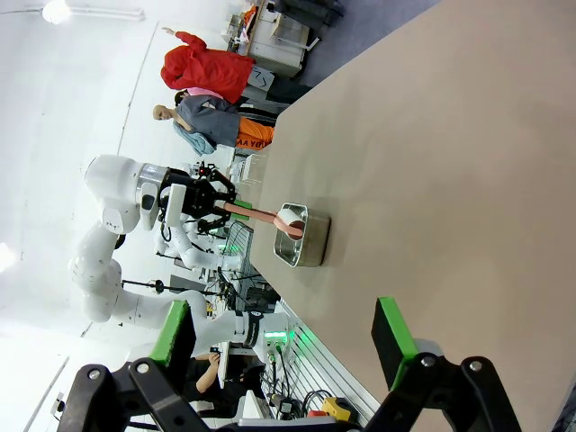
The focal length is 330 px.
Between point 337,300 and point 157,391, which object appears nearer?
point 157,391

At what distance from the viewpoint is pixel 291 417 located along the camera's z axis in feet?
3.03

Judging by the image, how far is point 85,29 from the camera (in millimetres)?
3450

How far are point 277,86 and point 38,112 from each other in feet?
10.97

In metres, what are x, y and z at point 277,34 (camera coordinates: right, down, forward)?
(-0.147, -2.373, 3.700)

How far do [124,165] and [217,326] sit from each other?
0.64 m

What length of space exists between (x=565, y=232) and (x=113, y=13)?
5271 millimetres

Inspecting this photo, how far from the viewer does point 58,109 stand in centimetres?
350.2

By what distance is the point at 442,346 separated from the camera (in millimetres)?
317

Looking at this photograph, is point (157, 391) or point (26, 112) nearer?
point (157, 391)

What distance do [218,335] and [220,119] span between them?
251.9cm

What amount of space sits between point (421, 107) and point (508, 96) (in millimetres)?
158

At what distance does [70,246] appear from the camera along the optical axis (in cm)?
382.0

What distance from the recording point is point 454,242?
1.106ft

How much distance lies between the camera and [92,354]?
3.60 metres

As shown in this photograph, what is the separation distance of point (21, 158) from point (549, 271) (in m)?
5.11

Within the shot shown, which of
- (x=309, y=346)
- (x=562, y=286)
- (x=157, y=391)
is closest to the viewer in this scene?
(x=157, y=391)

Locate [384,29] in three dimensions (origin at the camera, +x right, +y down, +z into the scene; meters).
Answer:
(0.743, -1.493, 2.168)

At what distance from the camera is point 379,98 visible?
21.48 inches

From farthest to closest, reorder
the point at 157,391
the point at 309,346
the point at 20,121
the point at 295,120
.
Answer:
1. the point at 20,121
2. the point at 295,120
3. the point at 309,346
4. the point at 157,391

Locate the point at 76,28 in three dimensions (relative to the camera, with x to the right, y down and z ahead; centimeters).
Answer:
(-305.9, -278.1, 339.7)

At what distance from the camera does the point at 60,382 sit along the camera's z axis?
9.212 ft

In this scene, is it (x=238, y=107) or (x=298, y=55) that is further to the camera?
(x=298, y=55)
